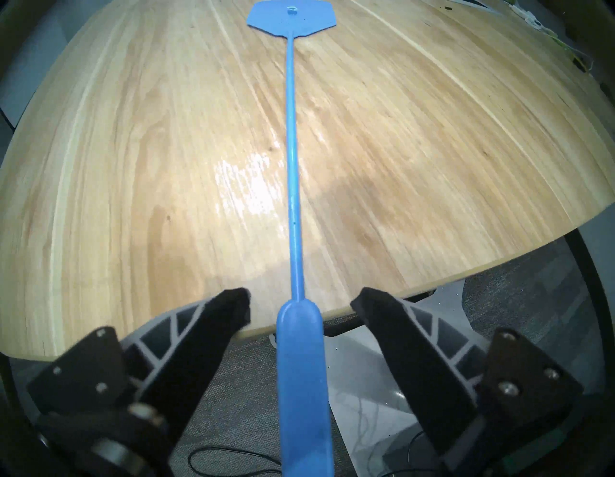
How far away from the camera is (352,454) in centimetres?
59.3

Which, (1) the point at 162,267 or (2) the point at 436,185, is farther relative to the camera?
(2) the point at 436,185

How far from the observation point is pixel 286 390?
0.10 meters

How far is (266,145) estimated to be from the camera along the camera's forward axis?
0.16 m

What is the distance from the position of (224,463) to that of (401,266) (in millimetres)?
929

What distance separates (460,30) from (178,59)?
388 mm

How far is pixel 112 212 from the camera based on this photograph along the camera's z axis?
0.13 metres

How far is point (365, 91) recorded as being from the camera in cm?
18.3

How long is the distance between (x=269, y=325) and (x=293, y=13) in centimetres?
34.3

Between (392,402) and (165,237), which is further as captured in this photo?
(392,402)

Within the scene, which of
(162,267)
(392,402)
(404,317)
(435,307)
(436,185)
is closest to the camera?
(404,317)

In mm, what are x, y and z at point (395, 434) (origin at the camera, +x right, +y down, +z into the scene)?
(271, 601, 613)

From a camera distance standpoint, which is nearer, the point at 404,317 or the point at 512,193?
the point at 404,317

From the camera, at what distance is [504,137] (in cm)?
17.0

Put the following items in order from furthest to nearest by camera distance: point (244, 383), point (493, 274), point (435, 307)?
point (493, 274) → point (435, 307) → point (244, 383)

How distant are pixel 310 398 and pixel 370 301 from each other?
0.166 feet

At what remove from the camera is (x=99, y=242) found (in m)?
0.12

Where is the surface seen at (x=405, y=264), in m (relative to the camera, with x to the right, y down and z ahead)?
(0.054, 0.015, 0.125)

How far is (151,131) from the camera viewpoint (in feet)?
0.53

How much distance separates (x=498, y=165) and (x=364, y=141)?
107mm

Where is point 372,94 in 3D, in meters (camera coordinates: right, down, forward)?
(0.054, -0.117, 0.181)

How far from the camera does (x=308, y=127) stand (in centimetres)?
16.3

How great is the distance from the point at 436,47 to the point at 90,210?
1.215 ft
